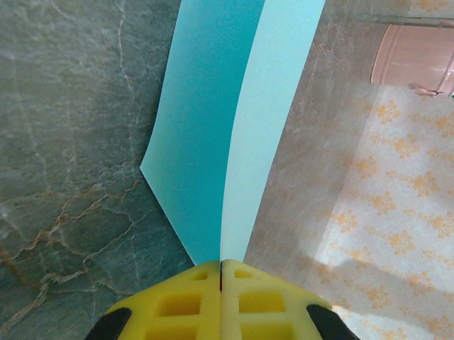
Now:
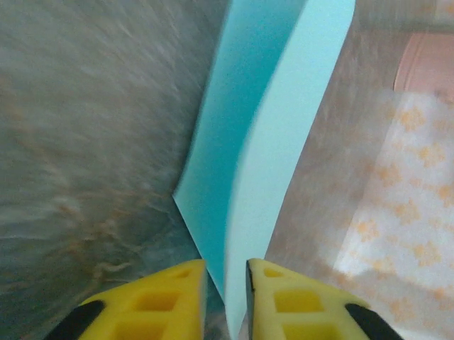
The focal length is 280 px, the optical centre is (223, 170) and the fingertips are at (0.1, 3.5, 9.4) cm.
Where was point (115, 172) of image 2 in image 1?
[57, 172]
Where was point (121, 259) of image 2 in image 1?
[72, 268]
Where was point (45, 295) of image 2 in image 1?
out of view
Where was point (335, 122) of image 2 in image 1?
[311, 114]
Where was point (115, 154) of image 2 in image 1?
[55, 152]
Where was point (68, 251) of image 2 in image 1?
[0, 265]
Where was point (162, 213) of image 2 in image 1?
[121, 215]
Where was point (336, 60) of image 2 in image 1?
[311, 51]
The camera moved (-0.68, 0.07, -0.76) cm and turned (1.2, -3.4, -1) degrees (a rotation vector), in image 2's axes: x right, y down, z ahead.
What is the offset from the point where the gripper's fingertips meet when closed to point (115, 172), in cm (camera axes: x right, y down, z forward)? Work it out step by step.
Match in image 1: (57, 172)
Lens distortion: small
Corrected for the turn = (57, 172) rotated by (-1.2, 3.4, 1) degrees = (79, 175)
Parallax in x = 79 − 115 = -36 px
Pixels from centre = 79 − 223 = -144 px
Depth = (focal length × move right − pixels from centre × move ahead) / parallax = (280 × (-0.68) − (-144) × (-0.76)) / (-36) = (-190.4 − 109.44) / (-36) = -299.84 / (-36) = 8.3 cm
Right of the camera = (x − centre x) × depth / focal length = (115 − 223) × 8.3 / 280 = -3.2 cm
Down from the camera = (y − centre y) × depth / focal length = (172 − 170) × 8.3 / 280 = 0.1 cm
From the fingertips = (right, down, depth) − fingertips = (-3.2, 0.1, 8.3) − (0.1, 3.5, 9.4) = (-3.3, -3.4, -1.1) cm
If I closed now, would that point be between the fingertips? no
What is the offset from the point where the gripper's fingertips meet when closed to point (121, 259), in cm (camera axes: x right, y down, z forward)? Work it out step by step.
Match in image 1: (72, 268)
Lens distortion: small
Corrected for the turn = (72, 268) rotated by (-1.2, 3.4, 1) degrees = (90, 269)
Parallax in x = 90 − 121 = -31 px
Pixels from centre = 90 − 223 = -133 px
Depth = (focal length × move right − pixels from centre × move ahead) / parallax = (280 × (-0.68) − (-133) × (-0.76)) / (-31) = (-190.4 − 101.08) / (-31) = -291.48 / (-31) = 9.4 cm
Right of the camera = (x − centre x) × depth / focal length = (121 − 223) × 9.4 / 280 = -3.4 cm
Down from the camera = (y − centre y) × depth / focal length = (259 − 170) × 9.4 / 280 = 3.0 cm
From the fingertips = (right, down, depth) − fingertips = (-3.4, 3.0, 9.4) − (0.1, 3.5, 9.4) = (-3.5, -0.5, 0.0) cm
If I closed now, would that point be between the fingertips? maybe
